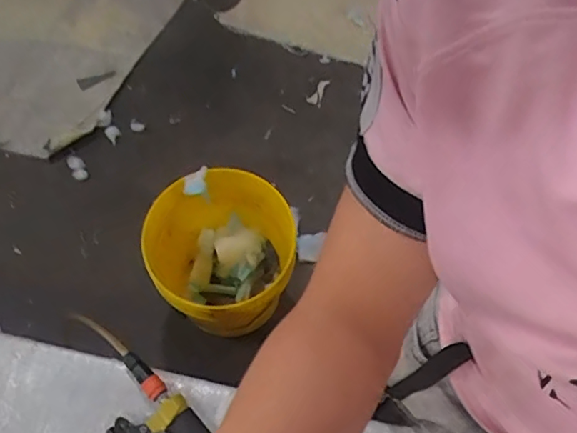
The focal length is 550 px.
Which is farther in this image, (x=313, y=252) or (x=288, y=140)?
(x=288, y=140)

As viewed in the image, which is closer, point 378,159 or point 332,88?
point 378,159

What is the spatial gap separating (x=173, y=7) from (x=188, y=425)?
168.3cm

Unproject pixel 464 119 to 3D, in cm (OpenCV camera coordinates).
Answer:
(7.8, -4.3, 24.4)

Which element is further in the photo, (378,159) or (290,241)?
(290,241)

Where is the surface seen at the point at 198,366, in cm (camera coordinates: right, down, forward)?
(-26.2, 43.9, 159.9)

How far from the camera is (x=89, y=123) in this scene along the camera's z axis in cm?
169.9

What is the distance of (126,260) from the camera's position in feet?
5.378

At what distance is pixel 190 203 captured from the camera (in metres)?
1.293

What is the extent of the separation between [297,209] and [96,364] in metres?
0.848

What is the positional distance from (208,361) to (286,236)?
52.8 centimetres

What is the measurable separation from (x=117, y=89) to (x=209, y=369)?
0.944 m

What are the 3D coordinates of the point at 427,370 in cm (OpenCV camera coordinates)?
(14.3, 15.9, 56.6)

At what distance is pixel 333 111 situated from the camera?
1.809m

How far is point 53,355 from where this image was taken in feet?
2.587

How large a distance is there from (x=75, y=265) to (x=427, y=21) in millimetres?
1478

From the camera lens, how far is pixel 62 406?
2.482ft

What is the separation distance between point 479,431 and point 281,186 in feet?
3.671

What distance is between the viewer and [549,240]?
22.9 centimetres

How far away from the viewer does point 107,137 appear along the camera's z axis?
1682 mm

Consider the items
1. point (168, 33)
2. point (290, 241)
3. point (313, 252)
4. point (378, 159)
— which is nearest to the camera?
point (378, 159)

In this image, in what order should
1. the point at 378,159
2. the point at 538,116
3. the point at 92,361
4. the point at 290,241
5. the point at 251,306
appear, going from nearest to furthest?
the point at 538,116, the point at 378,159, the point at 92,361, the point at 251,306, the point at 290,241

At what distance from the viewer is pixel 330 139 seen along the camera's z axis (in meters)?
1.784
